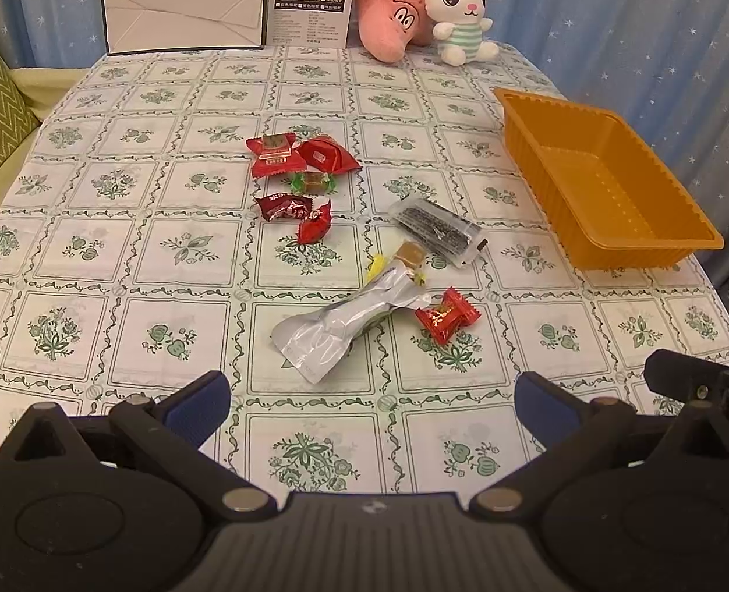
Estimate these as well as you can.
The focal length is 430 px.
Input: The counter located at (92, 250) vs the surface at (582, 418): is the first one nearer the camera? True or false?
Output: False
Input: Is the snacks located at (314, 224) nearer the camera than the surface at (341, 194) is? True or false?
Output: True
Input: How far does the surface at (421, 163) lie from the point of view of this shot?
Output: Approx. 45.0 centimetres
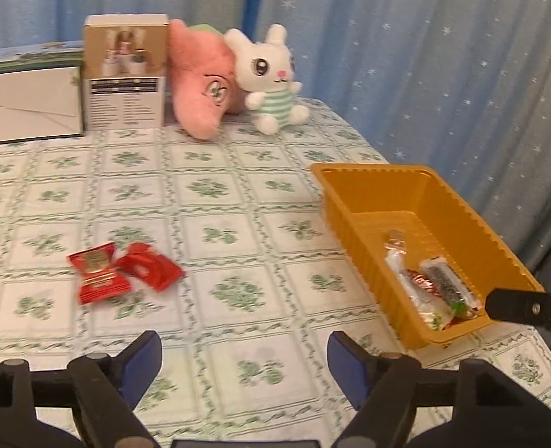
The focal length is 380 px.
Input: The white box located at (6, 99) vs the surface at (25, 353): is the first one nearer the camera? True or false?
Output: False
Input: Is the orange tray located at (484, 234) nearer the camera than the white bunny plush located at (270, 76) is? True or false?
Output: True
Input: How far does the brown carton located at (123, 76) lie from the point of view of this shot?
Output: Approx. 53.2 centimetres
